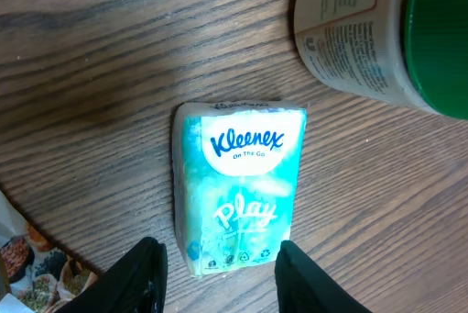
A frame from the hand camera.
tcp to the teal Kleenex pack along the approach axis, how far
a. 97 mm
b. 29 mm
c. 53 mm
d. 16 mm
b
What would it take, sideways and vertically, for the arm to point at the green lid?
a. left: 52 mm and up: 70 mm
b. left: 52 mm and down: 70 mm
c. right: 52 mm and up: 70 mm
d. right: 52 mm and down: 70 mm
c
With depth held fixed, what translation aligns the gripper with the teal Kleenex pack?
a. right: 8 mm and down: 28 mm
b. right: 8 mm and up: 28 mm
b
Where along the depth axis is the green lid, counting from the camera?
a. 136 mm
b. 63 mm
b
